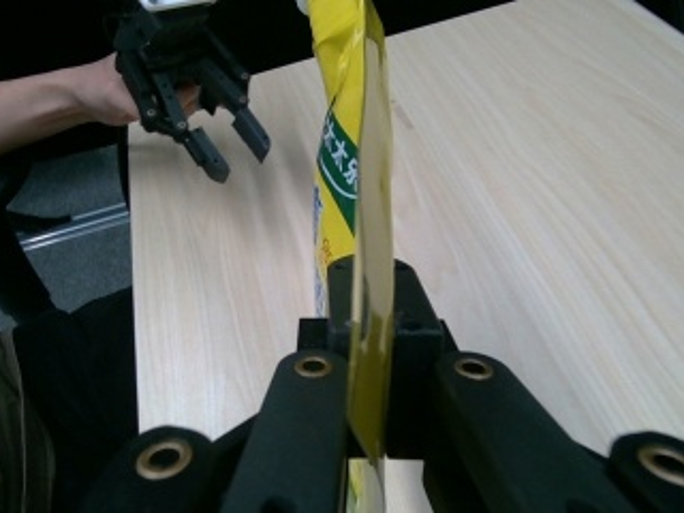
| foreground pick, pixel (x=88, y=103) vs pixel (x=293, y=67) | pixel (x=88, y=103) |
| foreground pick, pixel (x=680, y=97) vs pixel (x=582, y=405) | pixel (x=582, y=405) |
| foreground pick, pixel (x=394, y=351) vs pixel (x=293, y=187) | pixel (x=394, y=351) |
| pixel (x=464, y=370) depth estimate | 2.9 inches |
| 3D dist pixel (x=394, y=351) to pixel (x=293, y=187) | 14.7 inches |
| distance pixel (x=88, y=103) to pixel (x=293, y=67) | 9.6 inches |
